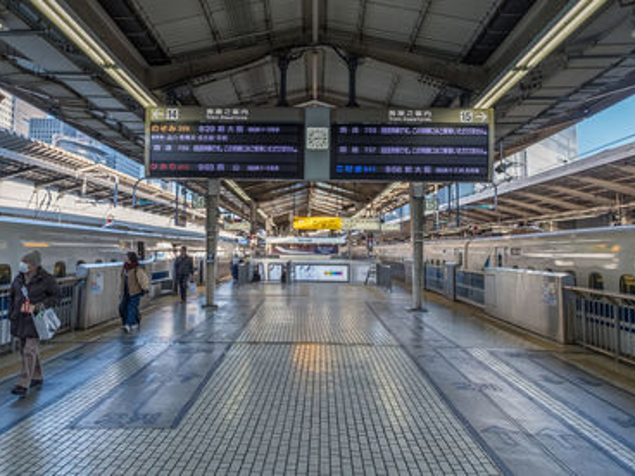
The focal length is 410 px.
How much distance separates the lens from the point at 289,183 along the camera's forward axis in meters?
22.7

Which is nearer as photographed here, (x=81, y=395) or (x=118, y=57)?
(x=81, y=395)

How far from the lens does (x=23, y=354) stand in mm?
4967

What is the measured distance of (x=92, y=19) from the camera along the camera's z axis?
21.4ft

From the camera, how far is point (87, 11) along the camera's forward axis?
20.7 ft

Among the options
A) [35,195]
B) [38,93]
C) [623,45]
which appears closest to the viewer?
[623,45]

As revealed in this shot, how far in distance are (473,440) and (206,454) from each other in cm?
251

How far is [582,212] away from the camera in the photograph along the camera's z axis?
983 inches

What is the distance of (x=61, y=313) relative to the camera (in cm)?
830

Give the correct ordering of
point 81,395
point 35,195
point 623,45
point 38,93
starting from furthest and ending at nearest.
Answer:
point 35,195 → point 38,93 → point 623,45 → point 81,395

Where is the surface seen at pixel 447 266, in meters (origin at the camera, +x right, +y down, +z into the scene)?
(4.66, 1.03, 15.10)

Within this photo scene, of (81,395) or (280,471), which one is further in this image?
(81,395)

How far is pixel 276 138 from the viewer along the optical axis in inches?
339

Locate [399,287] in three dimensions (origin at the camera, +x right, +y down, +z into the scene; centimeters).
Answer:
(392, 239, 2021)

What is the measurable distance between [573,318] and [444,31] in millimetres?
5962

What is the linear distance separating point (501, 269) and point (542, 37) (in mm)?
5942

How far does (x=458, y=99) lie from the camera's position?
10.7m

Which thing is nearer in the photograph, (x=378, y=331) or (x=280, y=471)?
(x=280, y=471)

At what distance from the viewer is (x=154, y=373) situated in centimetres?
582

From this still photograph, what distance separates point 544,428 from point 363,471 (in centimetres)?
215

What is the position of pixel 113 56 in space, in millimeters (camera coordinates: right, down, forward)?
(-3224, -2857, 6341)

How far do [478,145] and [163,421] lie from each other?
761cm

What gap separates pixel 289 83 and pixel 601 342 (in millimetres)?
9060
